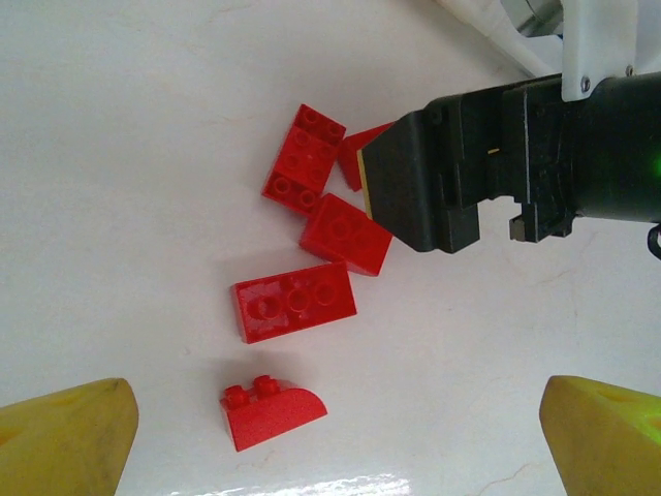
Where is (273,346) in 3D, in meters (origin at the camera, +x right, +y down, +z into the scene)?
(-0.033, 0.056, 0.231)

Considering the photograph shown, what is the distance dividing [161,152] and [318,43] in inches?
5.17

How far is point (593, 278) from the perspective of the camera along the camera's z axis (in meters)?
0.341

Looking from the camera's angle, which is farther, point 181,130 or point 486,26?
point 486,26

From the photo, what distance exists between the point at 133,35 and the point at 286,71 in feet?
0.296

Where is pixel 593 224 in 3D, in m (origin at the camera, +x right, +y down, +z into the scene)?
(0.229, -0.020, 0.352)

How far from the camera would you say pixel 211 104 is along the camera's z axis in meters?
0.240

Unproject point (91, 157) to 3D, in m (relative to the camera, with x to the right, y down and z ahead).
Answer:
(-0.125, -0.047, 0.211)

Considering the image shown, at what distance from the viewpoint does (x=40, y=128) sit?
204mm

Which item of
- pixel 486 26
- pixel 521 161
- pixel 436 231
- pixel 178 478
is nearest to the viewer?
pixel 521 161

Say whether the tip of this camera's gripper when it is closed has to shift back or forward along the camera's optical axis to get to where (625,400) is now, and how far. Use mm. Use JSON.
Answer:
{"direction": "back", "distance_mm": 17}

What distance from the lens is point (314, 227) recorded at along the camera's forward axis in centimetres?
22.7

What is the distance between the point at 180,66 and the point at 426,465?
0.939 ft

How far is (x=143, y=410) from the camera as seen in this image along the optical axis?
0.660 ft

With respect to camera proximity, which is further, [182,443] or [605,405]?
[182,443]

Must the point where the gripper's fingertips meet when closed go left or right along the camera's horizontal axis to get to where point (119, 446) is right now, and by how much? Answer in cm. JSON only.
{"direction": "left", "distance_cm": 4.8}

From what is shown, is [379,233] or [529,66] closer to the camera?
[379,233]

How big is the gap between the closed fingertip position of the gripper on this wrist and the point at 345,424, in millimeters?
162

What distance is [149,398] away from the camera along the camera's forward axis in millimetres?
203

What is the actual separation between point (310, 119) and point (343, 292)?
0.342ft

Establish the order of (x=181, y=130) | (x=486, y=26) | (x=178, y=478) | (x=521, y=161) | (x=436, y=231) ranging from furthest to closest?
(x=486, y=26) > (x=181, y=130) > (x=178, y=478) > (x=436, y=231) > (x=521, y=161)

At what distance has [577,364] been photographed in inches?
12.53

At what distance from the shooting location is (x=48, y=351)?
0.190 m

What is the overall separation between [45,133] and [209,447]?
7.15 inches

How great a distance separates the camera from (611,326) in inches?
13.39

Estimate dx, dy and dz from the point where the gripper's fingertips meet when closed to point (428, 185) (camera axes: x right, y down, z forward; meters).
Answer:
(0.038, -0.060, 0.072)

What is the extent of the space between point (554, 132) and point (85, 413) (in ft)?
0.553
